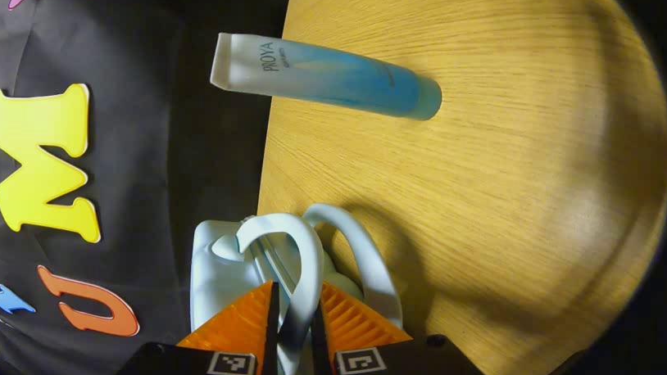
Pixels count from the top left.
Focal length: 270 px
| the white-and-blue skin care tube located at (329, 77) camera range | 10.8 cm |
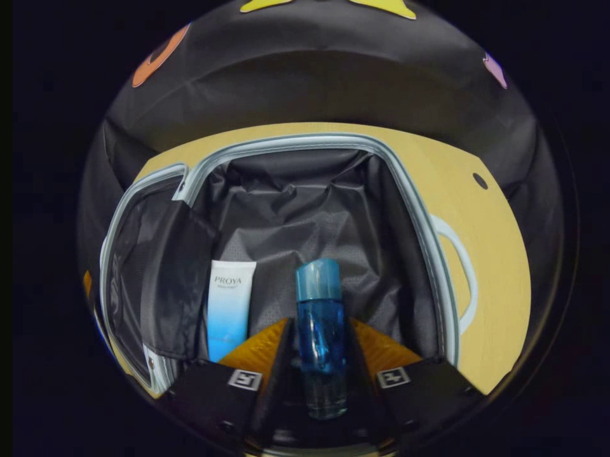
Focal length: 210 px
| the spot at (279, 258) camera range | 20.7 cm |
